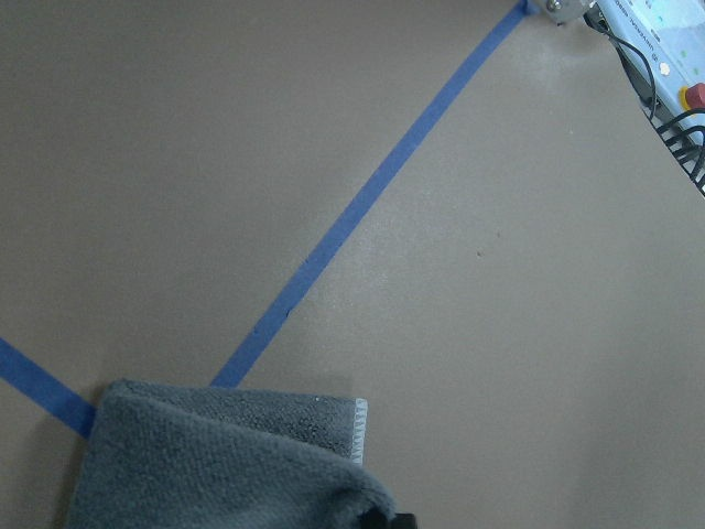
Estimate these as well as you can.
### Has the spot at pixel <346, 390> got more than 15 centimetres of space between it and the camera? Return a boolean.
True

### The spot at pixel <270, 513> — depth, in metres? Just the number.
0.182

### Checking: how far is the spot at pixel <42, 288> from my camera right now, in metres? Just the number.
0.192

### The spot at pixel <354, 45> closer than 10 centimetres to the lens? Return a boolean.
False

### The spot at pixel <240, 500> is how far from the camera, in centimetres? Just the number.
18.1

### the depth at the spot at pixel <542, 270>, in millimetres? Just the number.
322

